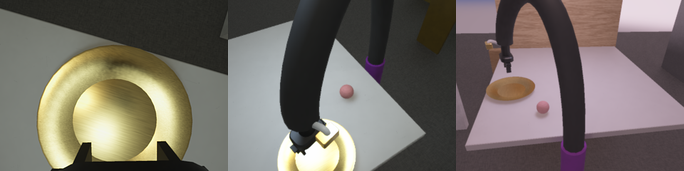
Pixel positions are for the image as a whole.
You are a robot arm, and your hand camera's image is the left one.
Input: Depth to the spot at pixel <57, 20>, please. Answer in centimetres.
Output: 102.6
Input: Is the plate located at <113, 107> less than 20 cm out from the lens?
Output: no
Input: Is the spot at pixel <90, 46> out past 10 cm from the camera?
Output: yes
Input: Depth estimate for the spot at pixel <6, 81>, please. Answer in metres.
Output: 0.237
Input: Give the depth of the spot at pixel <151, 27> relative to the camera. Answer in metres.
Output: 1.040
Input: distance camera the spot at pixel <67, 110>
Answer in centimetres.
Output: 23.3
